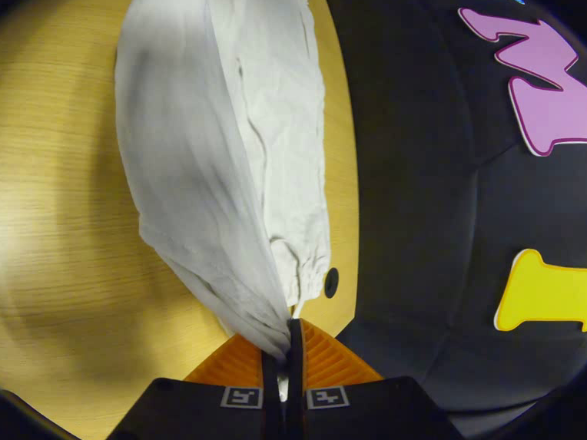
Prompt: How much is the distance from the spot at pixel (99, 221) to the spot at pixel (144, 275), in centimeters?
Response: About 4.9 centimeters

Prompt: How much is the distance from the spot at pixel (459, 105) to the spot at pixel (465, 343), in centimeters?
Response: About 50.5 centimeters

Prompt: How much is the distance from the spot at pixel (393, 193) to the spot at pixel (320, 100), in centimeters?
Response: About 24.7 centimeters

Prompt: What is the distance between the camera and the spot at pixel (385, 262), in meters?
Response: About 0.488 meters

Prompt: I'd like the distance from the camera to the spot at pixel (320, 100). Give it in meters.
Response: About 0.340 meters

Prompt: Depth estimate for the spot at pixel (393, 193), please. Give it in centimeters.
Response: About 45.7 centimeters

